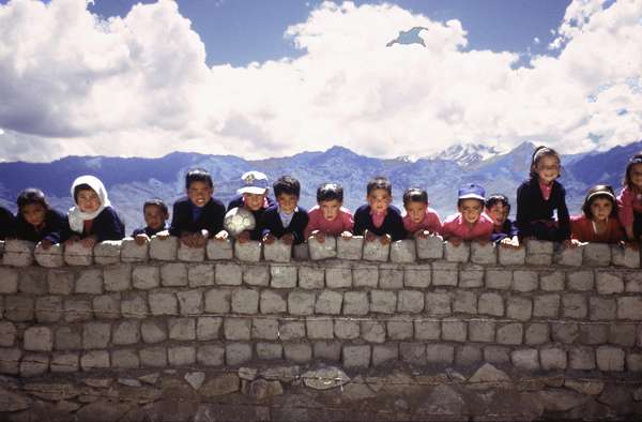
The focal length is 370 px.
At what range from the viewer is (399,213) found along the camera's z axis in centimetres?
400

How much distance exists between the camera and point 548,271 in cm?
387

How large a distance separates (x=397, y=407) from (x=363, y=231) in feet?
6.06

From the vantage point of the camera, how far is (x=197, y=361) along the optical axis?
13.0 feet

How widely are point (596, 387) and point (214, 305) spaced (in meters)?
4.07

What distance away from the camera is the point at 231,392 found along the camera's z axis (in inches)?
154

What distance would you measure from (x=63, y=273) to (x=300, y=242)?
2.46m

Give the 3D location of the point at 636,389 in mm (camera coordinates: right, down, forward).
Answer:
(3302, 1867, 3906)

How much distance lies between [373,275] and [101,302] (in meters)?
2.86

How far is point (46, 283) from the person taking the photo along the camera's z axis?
3867 millimetres

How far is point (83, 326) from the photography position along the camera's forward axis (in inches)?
154

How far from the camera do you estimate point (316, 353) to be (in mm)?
3977

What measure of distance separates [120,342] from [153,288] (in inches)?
26.5

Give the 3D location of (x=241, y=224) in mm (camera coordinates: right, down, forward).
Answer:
(-847, 142, 3959)

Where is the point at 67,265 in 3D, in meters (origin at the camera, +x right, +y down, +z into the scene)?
(-2.62, 0.56, 3.86)

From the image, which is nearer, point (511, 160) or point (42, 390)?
point (42, 390)

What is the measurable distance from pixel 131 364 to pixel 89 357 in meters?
0.43

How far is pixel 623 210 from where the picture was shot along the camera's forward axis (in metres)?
3.90

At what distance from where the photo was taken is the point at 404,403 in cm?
386

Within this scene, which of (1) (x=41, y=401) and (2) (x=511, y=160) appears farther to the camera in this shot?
(2) (x=511, y=160)
